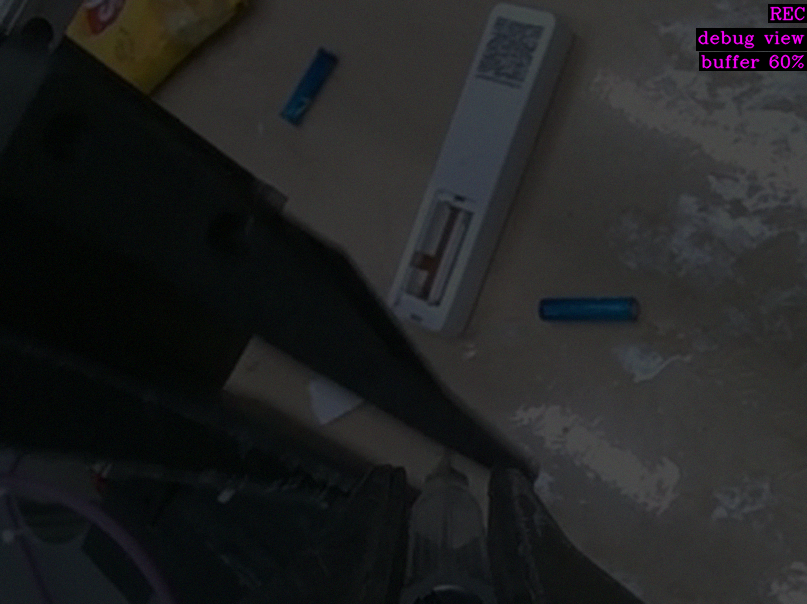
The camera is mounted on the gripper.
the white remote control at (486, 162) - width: 3.9 cm
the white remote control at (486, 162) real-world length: 14.8 cm
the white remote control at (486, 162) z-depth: 40.7 cm
